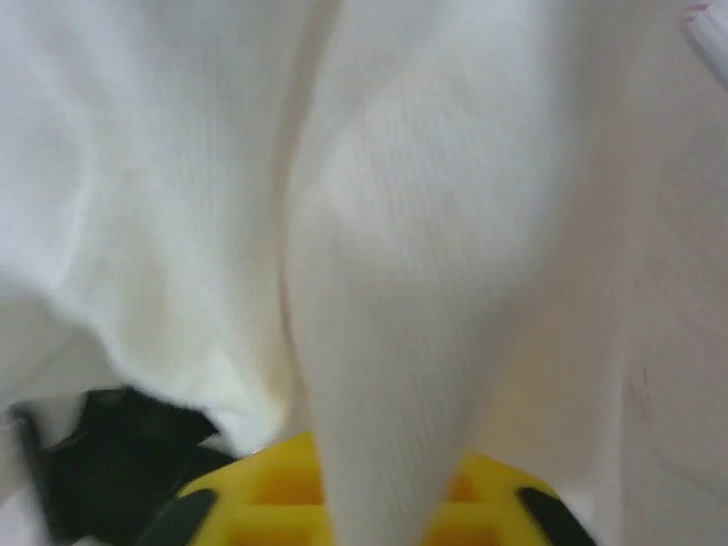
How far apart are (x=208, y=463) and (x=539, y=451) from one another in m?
0.151

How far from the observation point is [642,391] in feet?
0.789

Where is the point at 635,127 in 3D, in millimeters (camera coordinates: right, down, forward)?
(203, -108, 325)

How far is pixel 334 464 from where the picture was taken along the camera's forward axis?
7.1 cm

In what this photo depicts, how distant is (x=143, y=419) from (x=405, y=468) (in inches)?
4.96

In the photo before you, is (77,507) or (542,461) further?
(542,461)

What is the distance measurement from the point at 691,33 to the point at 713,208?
0.198 m

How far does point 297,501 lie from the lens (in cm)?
7.2

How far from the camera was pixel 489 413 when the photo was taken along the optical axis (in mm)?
213

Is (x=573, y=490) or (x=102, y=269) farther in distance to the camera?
(x=573, y=490)

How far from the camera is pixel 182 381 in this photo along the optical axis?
159mm

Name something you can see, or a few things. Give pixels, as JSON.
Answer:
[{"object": "shirt", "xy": [387, 228]}]

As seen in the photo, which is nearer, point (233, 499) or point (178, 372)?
point (233, 499)

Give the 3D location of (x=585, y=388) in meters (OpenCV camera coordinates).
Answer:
(0.118, 0.060, 0.232)

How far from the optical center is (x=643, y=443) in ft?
0.752

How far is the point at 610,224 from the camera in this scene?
0.281m

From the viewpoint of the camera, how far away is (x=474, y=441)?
20.6 cm

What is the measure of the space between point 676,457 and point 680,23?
390mm
